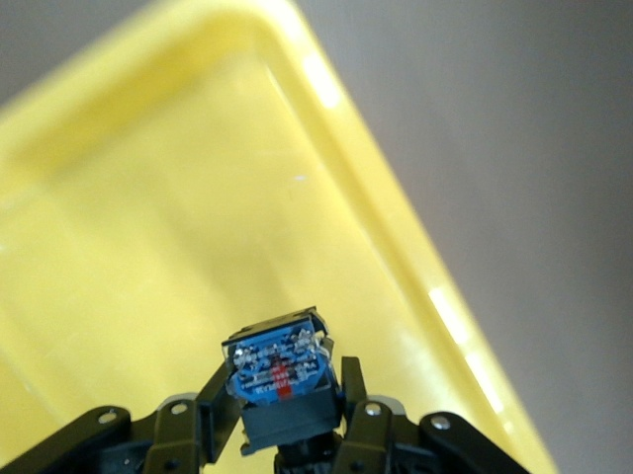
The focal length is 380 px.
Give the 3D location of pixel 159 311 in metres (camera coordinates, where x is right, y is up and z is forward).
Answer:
(-0.090, -0.042, 0.216)

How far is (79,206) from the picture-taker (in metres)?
0.204

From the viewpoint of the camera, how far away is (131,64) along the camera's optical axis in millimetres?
173

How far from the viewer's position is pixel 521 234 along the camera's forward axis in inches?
8.27

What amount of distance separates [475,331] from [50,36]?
25.9 centimetres

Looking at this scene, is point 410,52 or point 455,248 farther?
point 455,248

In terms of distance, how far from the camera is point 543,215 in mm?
208

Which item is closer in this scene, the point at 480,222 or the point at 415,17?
the point at 415,17

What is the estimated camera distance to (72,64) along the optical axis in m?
0.191

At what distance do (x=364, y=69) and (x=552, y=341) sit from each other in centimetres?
18.8

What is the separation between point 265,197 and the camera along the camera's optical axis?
0.672 ft

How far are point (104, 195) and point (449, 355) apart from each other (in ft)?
0.688

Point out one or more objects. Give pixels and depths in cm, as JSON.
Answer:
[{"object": "button", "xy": [279, 388], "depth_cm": 12.8}]

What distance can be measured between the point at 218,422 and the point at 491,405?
15.0cm

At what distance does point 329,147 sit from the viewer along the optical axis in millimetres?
194

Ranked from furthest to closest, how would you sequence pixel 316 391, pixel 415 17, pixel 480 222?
pixel 480 222, pixel 415 17, pixel 316 391

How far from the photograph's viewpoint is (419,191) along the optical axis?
0.673 ft

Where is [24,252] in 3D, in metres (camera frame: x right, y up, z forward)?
(-0.162, -0.008, 0.208)
